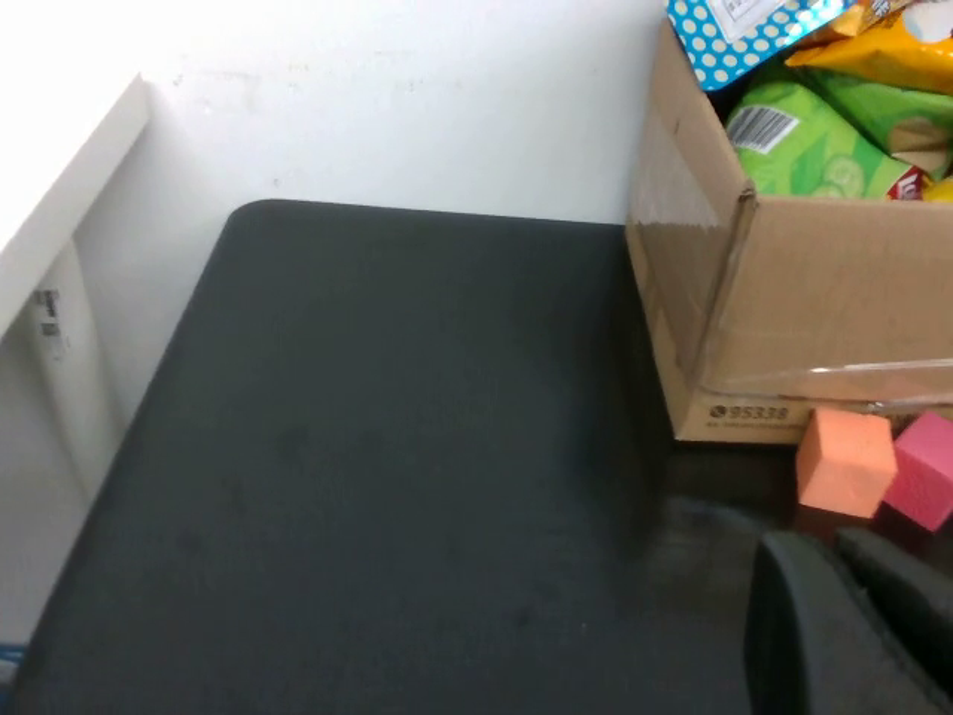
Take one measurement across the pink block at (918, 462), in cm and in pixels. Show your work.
Physical size ≈ 5.1 cm
Endpoints: (918, 420), (918, 523)
Size in pixels = 523 - 420 = 103 px
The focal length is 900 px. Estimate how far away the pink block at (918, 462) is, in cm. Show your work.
Depth = focal length * physical size / size in pixels = 900 * 5.1 / 103 = 44.6 cm
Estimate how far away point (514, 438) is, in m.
0.47
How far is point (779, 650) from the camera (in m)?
0.10
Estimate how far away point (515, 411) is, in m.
0.49
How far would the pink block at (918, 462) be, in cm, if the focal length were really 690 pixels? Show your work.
Depth = focal length * physical size / size in pixels = 690 * 5.1 / 103 = 34.2 cm
